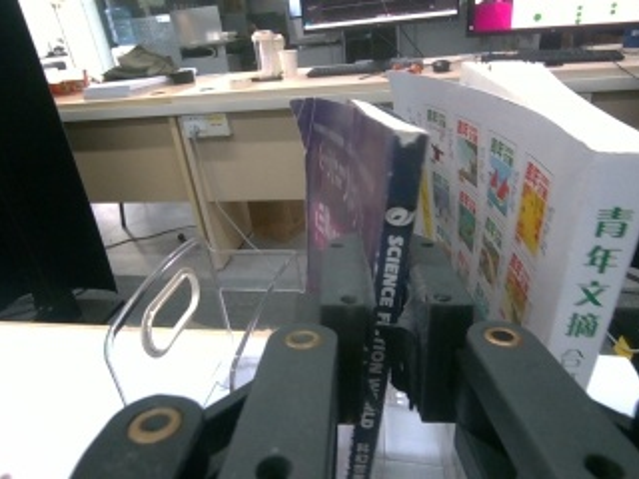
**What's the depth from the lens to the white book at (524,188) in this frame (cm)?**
15.2 cm

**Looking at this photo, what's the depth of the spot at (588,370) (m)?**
0.134 m

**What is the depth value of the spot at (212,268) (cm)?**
38.6 cm

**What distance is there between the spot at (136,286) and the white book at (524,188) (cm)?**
190.2 cm

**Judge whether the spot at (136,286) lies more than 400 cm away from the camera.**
no

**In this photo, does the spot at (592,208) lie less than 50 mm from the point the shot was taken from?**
no

